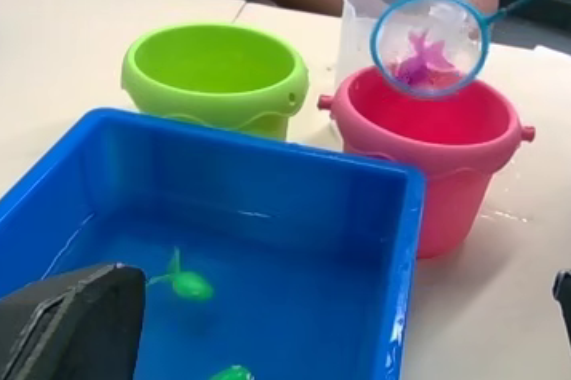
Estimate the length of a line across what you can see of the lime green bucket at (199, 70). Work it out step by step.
Actual size ≈ 11.8 cm
Endpoints: (126, 55), (306, 93)
Size in pixels = √((306 - 126)² + (93 - 55)²) = 184 px
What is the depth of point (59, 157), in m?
0.327
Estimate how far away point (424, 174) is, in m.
0.342
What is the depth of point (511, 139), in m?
0.362
